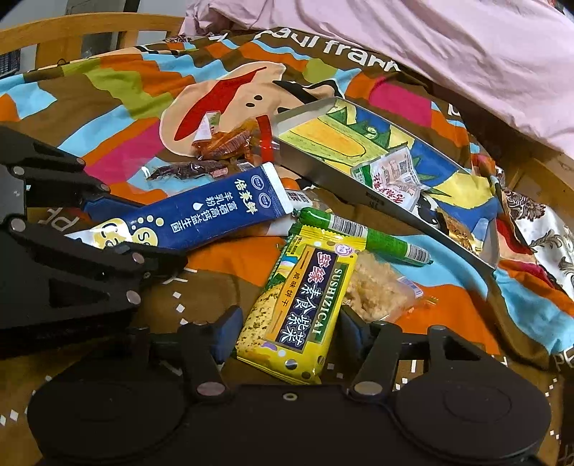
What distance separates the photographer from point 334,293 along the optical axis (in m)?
0.154

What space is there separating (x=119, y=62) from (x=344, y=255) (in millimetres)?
497

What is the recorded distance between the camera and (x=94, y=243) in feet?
0.401

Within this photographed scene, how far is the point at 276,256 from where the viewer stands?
0.200 meters

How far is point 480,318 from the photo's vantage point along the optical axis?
196 mm

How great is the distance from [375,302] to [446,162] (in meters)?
0.384

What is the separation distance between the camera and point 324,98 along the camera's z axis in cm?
45.8

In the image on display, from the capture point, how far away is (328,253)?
17.2 cm

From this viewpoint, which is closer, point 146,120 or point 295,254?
point 295,254

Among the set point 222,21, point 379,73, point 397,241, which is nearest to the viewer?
point 397,241

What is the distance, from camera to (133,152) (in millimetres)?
238

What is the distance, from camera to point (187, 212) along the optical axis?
6.40 inches

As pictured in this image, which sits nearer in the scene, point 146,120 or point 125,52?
point 146,120

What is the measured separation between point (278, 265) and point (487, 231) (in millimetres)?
325

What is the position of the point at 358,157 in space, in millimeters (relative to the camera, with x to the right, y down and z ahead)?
(105, -136, 384)

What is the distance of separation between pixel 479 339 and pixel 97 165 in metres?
0.376

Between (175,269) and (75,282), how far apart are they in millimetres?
80

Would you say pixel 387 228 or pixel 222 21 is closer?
pixel 387 228

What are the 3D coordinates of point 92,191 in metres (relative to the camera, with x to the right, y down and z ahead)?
(-0.113, -0.032, 0.121)

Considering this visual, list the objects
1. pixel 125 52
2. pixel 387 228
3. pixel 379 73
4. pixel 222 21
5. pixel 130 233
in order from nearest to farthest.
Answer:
pixel 130 233 < pixel 387 228 < pixel 125 52 < pixel 379 73 < pixel 222 21

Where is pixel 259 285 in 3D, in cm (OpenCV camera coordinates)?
(-2.0, 2.5, 17.4)

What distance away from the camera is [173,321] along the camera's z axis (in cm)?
13.4
